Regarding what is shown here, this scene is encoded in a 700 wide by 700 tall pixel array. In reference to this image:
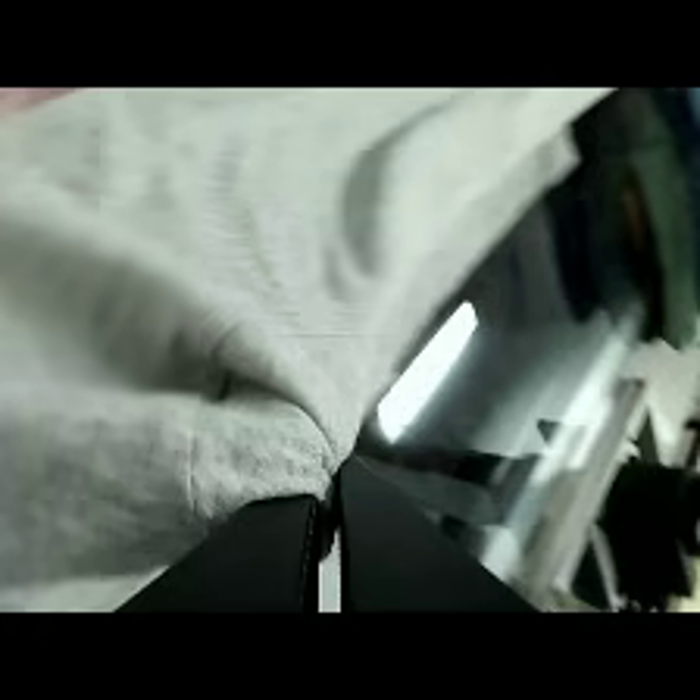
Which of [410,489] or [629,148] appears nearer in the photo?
[410,489]

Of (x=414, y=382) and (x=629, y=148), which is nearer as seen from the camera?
(x=414, y=382)

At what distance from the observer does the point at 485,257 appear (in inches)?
23.79

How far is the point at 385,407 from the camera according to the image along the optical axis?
500 mm

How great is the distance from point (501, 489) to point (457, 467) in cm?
7.8

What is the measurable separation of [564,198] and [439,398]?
278mm

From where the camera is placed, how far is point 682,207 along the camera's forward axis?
820 millimetres

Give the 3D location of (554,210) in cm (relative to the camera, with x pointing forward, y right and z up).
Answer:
(70.4, 21.4, 14.2)

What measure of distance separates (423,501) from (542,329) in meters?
0.235

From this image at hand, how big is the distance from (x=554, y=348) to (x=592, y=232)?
0.466 ft

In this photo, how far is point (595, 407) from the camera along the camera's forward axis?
79.0cm

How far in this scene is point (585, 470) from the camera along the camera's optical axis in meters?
0.771

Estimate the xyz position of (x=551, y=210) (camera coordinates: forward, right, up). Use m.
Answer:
(0.700, 0.210, 0.141)

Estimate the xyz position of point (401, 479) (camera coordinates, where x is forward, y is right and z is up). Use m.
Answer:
(0.527, 0.053, -0.083)

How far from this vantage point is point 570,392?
744mm

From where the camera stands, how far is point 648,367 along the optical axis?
928 millimetres

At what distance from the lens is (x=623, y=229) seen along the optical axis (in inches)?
33.05

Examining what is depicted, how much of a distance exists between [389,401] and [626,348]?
1.529 ft

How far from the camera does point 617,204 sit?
0.821 metres

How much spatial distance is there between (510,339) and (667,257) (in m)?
0.338
